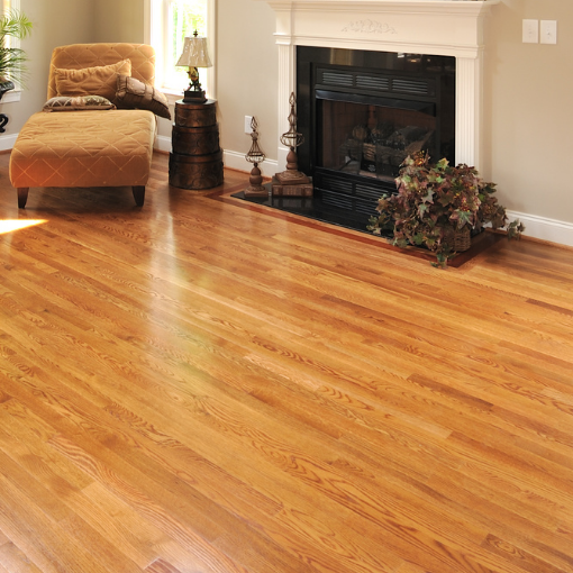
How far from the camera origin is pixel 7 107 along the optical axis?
6.97m

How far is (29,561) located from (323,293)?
7.24ft

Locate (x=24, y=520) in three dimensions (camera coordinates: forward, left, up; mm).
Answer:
(2267, 723, -640)

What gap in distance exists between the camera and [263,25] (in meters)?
6.03

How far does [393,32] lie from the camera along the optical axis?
5128mm

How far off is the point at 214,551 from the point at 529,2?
3651mm

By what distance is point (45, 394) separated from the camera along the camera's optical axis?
9.69 ft

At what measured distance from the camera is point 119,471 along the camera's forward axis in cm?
251

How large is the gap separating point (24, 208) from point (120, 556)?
12.0 feet

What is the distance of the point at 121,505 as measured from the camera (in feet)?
7.73

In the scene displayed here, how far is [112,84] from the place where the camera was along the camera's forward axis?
630cm

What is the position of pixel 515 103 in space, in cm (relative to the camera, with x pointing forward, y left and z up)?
(481, -130, 105)

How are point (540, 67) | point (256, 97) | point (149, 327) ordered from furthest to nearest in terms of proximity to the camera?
point (256, 97), point (540, 67), point (149, 327)

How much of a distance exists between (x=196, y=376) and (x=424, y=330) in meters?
1.07

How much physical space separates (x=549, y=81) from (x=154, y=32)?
3572mm

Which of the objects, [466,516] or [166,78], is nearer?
[466,516]

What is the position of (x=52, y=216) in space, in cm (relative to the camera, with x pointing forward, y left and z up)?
(521, 151, 45)

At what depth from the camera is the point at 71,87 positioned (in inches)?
247

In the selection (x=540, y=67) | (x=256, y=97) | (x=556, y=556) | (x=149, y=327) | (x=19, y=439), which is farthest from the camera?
(x=256, y=97)

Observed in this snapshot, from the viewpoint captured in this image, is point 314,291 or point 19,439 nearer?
point 19,439

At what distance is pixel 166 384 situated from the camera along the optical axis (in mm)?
3068

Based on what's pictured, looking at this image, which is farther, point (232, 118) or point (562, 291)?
point (232, 118)

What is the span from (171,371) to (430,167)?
99.2 inches
